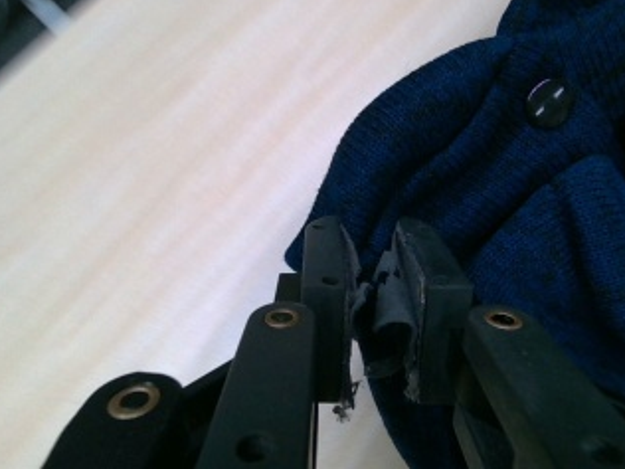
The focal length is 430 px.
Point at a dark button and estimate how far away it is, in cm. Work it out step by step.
Pixel: (546, 101)
Endpoints: (549, 80), (549, 127)
Size in the image = 127 - 80 = 47 px
Physical size ≈ 1.0 cm
Depth = focal length × physical size / size in the image = 430 × 1.0 / 47 = 9.1 cm
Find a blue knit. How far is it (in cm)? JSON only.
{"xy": [604, 222], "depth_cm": 8.9}
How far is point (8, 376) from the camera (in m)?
0.198
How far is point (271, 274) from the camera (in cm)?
19.1
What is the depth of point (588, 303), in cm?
9.5
